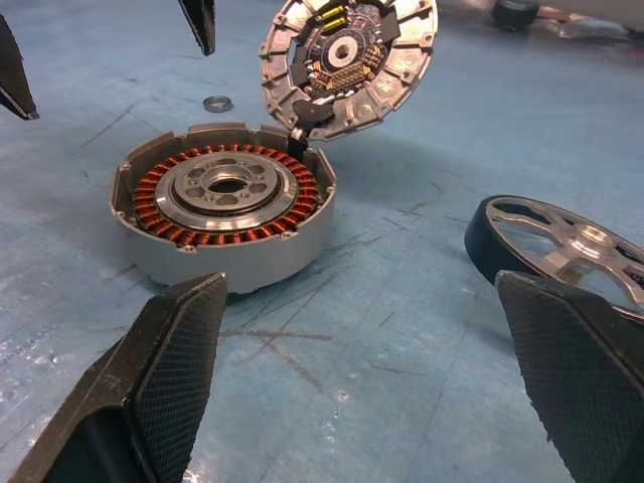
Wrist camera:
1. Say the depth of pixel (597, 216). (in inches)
~8.7 inches
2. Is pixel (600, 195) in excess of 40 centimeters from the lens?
no
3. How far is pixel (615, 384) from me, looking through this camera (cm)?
~6.4 centimeters
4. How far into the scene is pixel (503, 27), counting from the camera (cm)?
~49.5 centimeters
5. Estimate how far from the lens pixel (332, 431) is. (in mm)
~127 millimeters
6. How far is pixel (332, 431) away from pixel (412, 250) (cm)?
~9.4 centimeters
